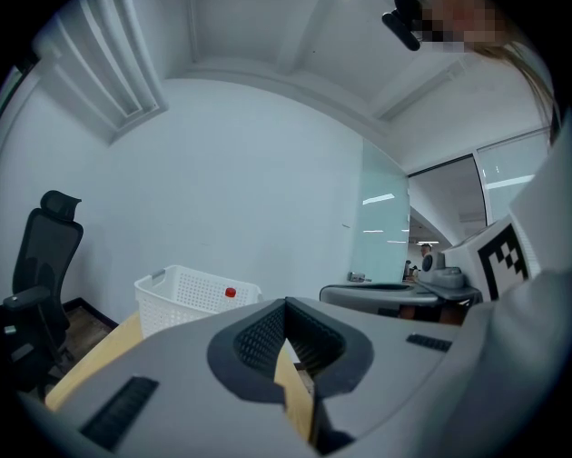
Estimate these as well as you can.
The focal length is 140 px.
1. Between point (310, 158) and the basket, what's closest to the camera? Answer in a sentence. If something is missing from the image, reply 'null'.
For point (310, 158) versus the basket, closer to the camera is the basket.
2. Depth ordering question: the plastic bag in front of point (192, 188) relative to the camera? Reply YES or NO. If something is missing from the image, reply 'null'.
null
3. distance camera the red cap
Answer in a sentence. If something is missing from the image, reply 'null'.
In this image, the depth of the red cap is roughly 378 mm.
